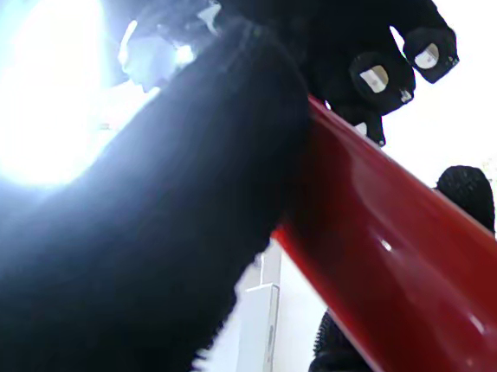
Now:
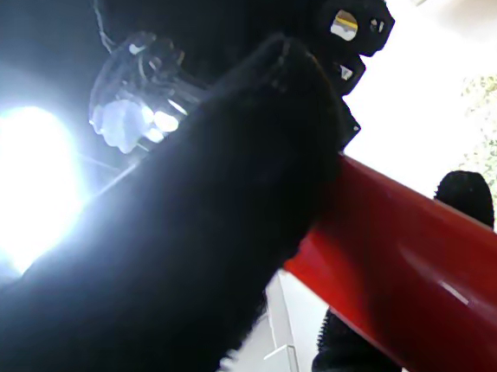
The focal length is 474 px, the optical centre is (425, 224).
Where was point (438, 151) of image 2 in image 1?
[475, 141]
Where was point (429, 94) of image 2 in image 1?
[477, 83]
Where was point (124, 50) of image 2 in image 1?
moved
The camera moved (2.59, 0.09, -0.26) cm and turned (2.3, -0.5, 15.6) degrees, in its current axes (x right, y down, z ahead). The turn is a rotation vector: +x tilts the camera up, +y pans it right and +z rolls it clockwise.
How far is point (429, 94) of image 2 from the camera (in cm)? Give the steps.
Match in image 1: (477, 83)
Lens distortion: small
Without the rotation = (477, 83) rotated by (-2.3, 0.5, -15.6) degrees = (444, 94)
Disparity in x = 444 - 429 = 15 px
Pixels from centre = 444 - 425 = 19 px
Depth = (focal length * move right - pixels from centre * move ahead) / disparity = (474 * 2.59 - 19 * (-0.26)) / 15 = (1227.66 - (-4.94)) / 15 = 1232.6 / 15 = 82.2 cm
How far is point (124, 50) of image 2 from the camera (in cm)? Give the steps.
Match in image 1: it moved, so can't triangulate
Depth by eye ≈ 18.5 cm
